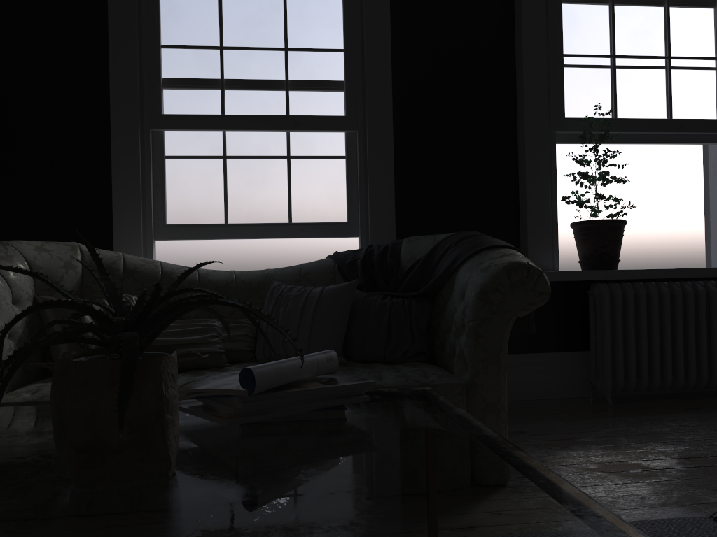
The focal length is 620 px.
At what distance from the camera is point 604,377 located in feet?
13.6

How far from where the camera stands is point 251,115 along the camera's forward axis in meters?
4.13

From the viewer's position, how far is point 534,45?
4.34 m

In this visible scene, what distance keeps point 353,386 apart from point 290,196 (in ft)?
9.90

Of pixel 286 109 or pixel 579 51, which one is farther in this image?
pixel 579 51

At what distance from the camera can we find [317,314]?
3203 mm

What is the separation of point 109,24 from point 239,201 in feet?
4.53

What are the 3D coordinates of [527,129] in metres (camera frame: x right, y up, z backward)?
(1.18, 1.06, -4.33)

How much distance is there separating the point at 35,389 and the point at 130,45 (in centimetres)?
240

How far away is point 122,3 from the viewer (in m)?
4.00

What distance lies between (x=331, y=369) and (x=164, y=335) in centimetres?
183

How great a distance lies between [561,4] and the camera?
14.4 feet

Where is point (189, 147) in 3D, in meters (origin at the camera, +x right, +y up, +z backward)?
(-1.13, 0.89, -4.15)

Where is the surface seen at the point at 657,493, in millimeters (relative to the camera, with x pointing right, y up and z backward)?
(1180, -843, -2453)

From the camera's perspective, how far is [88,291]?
3356 millimetres

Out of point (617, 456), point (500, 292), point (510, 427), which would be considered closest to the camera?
point (500, 292)

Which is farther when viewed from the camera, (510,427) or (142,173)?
(142,173)

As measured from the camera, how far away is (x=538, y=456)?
3019mm

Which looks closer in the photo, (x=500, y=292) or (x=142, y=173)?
(x=500, y=292)

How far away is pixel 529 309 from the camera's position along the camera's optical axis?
273 cm

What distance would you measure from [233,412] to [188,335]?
1.98 m

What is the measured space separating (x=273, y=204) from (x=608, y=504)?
277cm

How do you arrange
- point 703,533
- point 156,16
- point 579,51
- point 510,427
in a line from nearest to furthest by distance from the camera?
point 703,533 → point 510,427 → point 156,16 → point 579,51
